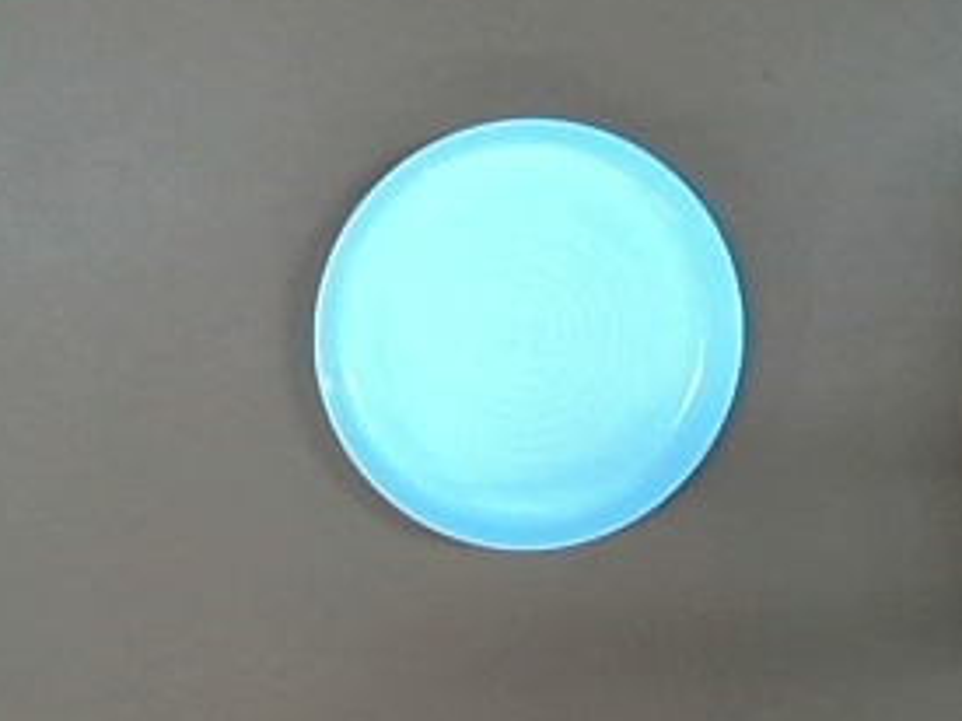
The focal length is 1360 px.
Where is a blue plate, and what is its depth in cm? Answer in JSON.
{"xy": [529, 302], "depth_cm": 59.7}
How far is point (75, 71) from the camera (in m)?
0.59
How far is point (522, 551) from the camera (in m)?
0.60
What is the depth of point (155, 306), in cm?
60.2
